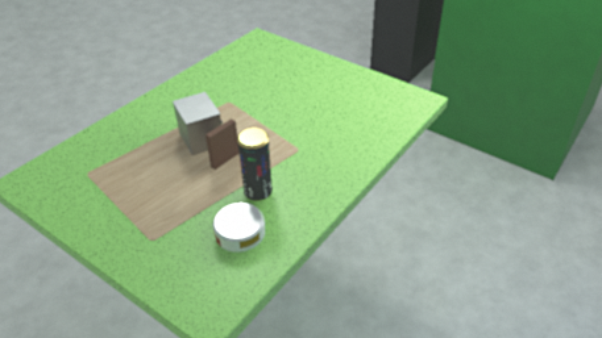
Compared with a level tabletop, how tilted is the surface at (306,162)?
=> Around 0°.
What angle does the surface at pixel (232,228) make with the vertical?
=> Around 90°.
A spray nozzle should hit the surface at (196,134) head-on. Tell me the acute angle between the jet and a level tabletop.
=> Around 1°.
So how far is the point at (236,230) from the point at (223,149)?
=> Around 0.208 m.
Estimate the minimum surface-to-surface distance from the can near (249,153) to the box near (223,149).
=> Around 0.078 m.
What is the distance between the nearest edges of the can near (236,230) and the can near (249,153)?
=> Around 0.034 m.
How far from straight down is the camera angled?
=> Around 47°.
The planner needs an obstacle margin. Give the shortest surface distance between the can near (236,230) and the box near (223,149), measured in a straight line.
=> Around 0.129 m.
